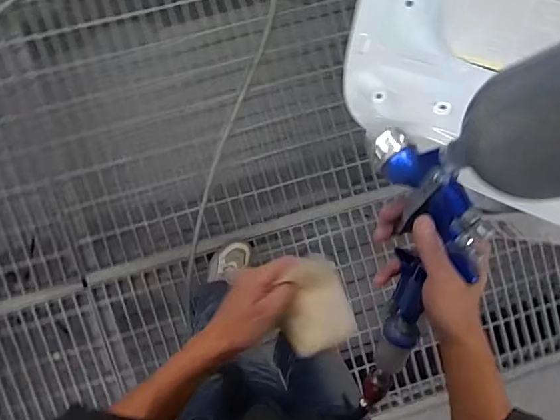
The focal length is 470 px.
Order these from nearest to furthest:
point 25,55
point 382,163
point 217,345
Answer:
point 382,163, point 217,345, point 25,55

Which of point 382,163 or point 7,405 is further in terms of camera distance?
point 7,405

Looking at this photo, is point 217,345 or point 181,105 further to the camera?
point 181,105

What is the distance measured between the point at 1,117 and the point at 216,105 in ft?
1.990

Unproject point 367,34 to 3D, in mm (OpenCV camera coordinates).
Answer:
(147, -294, 775)

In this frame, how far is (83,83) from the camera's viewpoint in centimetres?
138.7

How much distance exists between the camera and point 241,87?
1401mm

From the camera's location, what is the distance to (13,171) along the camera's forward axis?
4.536ft

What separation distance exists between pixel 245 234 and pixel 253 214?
8.8 centimetres

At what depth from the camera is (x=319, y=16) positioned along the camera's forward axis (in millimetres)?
1406

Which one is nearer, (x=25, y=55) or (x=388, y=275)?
(x=388, y=275)

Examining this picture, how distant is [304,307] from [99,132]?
3.643 ft

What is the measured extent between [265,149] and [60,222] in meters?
0.630

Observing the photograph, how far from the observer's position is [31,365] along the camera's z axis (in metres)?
1.410

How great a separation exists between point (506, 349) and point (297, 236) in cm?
77.9

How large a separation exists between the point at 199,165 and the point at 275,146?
0.785 ft

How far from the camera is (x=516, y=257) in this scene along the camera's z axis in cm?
146.9

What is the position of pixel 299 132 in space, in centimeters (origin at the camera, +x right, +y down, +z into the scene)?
(5.9, -24.0, 144.5)

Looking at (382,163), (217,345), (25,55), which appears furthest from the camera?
(25,55)

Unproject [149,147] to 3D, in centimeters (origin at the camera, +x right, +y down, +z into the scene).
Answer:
(-38.7, -18.8, 142.3)

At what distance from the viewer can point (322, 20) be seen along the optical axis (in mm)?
1406

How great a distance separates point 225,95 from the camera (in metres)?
1.412

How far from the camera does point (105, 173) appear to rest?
1406mm
